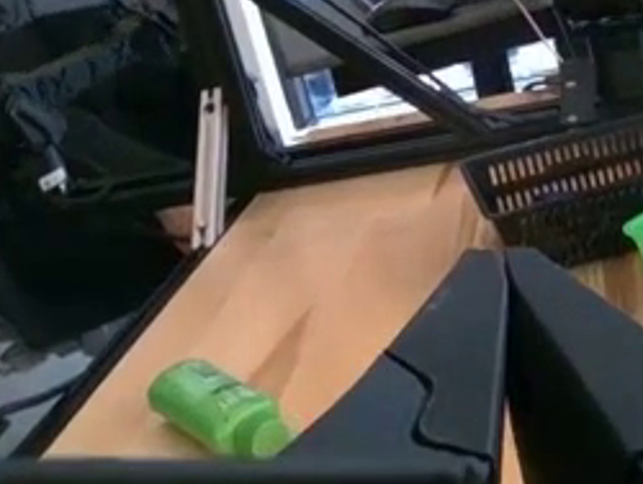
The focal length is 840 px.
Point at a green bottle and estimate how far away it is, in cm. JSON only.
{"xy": [201, 400], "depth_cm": 43.8}
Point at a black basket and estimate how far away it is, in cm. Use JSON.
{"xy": [608, 155], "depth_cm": 62.5}
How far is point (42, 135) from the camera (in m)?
0.867
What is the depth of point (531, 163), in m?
0.624
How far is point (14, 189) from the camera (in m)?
0.876
